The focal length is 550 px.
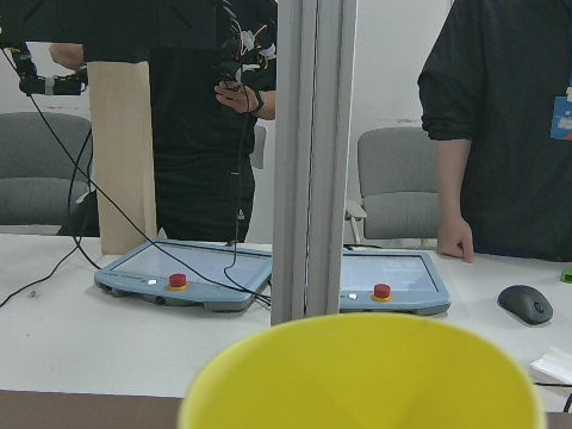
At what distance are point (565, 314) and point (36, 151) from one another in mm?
1934

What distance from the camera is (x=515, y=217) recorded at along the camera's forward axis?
1.170 metres

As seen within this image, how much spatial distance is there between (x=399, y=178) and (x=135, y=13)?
4.231 ft

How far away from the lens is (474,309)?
97.2 centimetres

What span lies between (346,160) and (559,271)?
0.871m

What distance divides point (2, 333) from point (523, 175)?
1.009 meters

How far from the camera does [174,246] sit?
1.162m

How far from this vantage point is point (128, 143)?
3.709 ft

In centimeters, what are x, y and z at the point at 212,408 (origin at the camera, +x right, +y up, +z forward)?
(-1.7, -4.5, 13.0)

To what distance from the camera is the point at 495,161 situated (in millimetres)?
1169

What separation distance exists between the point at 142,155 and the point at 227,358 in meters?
1.056

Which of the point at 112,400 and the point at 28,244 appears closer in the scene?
the point at 112,400

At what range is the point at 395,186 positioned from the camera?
6.878 ft

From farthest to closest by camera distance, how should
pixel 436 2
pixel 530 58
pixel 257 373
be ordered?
pixel 436 2
pixel 530 58
pixel 257 373

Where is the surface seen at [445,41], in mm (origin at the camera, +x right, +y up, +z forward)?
(345, 376, 1176)

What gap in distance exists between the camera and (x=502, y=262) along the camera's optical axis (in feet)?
3.849

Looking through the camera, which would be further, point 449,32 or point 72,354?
point 449,32

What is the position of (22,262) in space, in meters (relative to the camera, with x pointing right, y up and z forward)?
(-0.526, -0.096, 1.142)

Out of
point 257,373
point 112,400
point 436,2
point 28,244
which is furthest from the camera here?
point 436,2

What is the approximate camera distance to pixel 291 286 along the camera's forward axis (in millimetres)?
501

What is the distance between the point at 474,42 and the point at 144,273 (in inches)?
32.18

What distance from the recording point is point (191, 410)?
120 mm

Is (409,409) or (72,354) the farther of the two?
(72,354)
